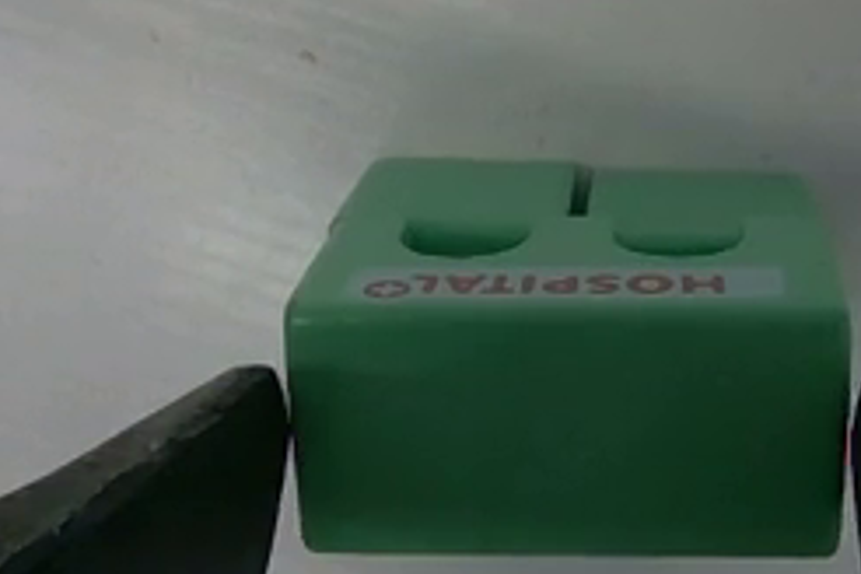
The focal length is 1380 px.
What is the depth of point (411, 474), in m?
0.146
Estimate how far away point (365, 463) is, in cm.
14.5
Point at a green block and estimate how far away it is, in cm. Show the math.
Pixel: (551, 362)
Edges: (288, 355), (848, 362)
Apparent span = sqrt((848 - 288)**2 + (362 - 355)**2) = 560 px
Physical span ~ 5.8 cm
Distance = focal length * physical span / apparent span = 1380 * 5.8 / 560 = 14.3 cm
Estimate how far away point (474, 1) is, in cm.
19.0
